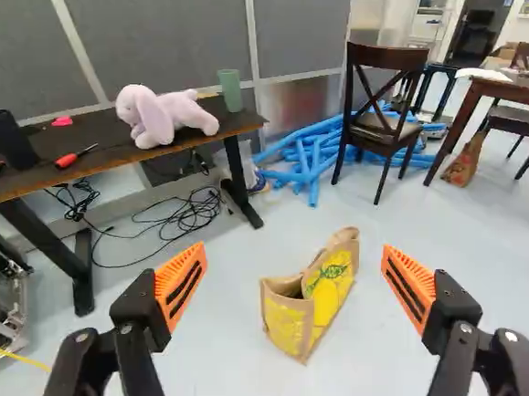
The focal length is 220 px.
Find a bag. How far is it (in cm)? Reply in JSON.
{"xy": [301, 304], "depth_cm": 68.4}
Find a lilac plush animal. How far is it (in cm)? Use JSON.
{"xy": [153, 117], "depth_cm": 70.4}
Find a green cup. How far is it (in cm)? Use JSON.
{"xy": [227, 76], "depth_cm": 95.0}
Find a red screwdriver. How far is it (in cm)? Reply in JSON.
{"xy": [63, 162], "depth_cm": 65.4}
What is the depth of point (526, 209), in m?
1.539
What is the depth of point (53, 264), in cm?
113.7
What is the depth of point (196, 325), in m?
0.934
